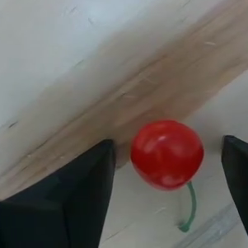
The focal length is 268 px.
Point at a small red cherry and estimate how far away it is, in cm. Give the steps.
Location: (165, 153)
Edges: (137, 131), (194, 174)
Apparent size = √((194 − 137)² + (174 − 131)²) = 71 px
True size ≈ 2.6 cm
Distance = focal length × true size ÷ apparent size = 268 × 2.6 ÷ 71 = 9.8 cm
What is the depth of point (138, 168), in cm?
9.8
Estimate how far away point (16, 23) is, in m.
0.097
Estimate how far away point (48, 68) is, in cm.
10.0
